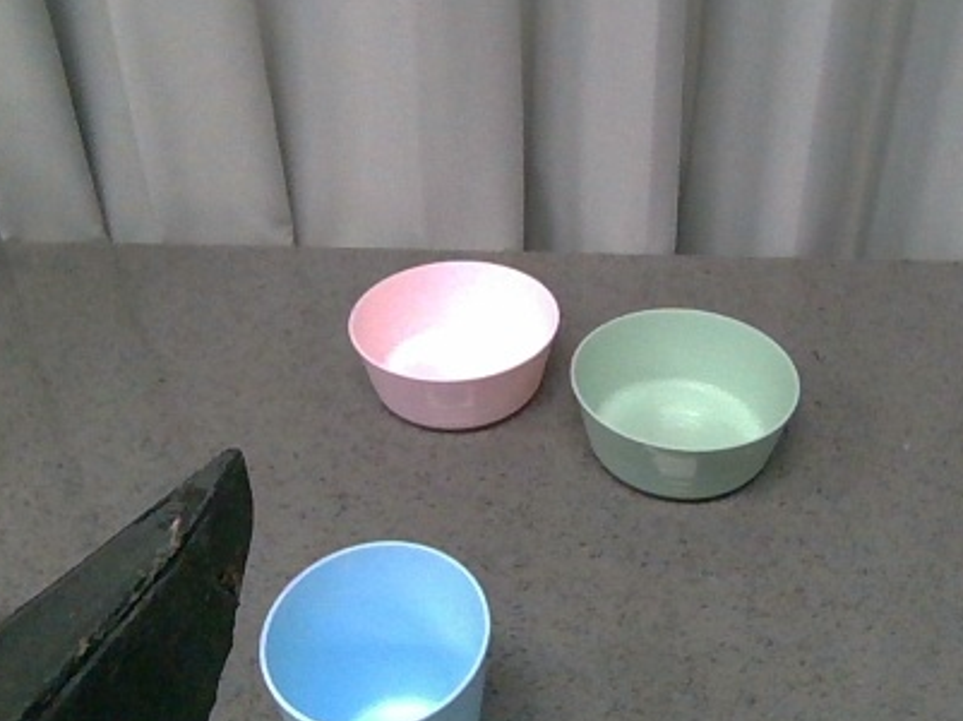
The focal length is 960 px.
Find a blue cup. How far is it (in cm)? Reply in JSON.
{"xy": [375, 640], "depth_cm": 37.1}
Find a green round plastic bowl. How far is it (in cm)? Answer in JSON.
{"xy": [683, 392], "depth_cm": 55.1}
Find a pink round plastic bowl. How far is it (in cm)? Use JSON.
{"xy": [450, 335], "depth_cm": 60.2}
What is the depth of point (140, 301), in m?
0.650
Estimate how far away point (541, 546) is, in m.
0.461
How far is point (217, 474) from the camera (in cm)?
9.2
